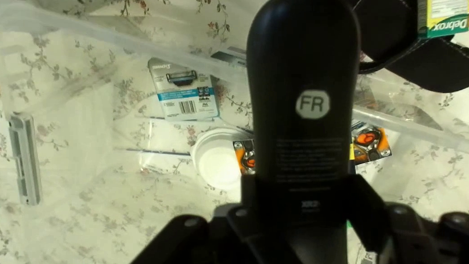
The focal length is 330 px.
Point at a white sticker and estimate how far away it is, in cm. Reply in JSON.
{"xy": [311, 104], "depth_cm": 13.2}
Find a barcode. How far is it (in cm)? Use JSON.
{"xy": [185, 105], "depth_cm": 57.8}
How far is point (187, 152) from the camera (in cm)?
64.4
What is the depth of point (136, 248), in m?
0.804
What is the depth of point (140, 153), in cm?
67.8
